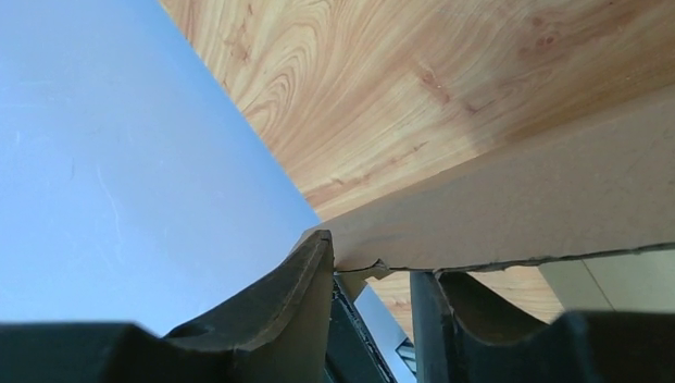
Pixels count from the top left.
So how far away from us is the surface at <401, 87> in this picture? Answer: around 0.336 meters
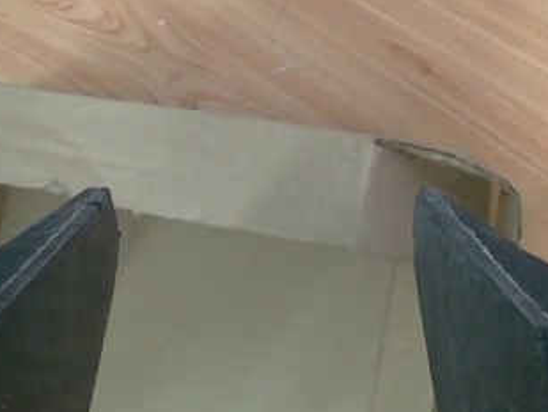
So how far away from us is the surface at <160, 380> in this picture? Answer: around 0.349 meters
